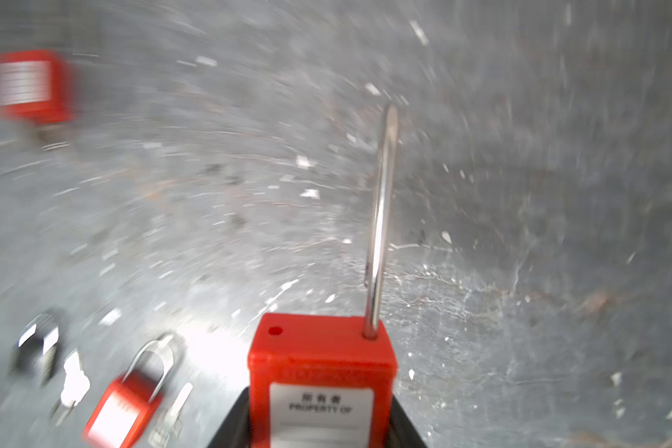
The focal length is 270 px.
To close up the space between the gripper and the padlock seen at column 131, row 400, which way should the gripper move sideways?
Left.

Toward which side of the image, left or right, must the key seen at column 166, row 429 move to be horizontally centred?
Right.

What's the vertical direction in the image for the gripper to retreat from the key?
Up.

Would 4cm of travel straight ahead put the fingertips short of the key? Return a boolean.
True

